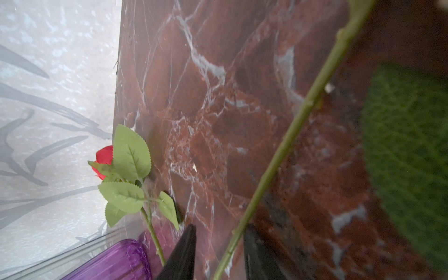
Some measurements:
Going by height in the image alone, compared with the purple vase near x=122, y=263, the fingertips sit higher.
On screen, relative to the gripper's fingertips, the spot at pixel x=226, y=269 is lower.
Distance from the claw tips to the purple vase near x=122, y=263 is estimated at 235 mm.
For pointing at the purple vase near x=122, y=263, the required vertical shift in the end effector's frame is down.
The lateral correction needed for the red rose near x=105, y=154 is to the left.
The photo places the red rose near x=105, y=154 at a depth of 262 mm.
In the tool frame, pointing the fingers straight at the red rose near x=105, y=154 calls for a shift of 185 mm to the left and 48 mm down.
